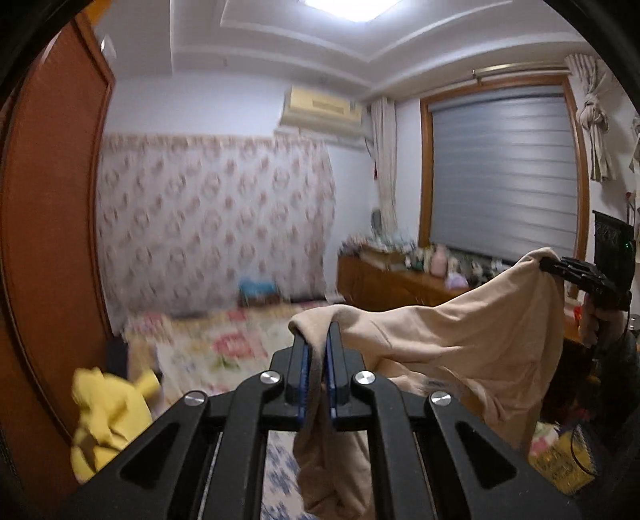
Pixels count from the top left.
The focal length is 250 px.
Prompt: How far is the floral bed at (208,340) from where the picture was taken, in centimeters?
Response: 120.6

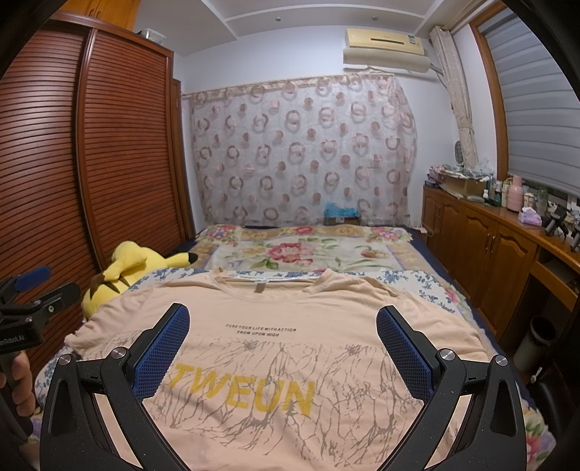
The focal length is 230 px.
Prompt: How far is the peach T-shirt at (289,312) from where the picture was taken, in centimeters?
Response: 34.6

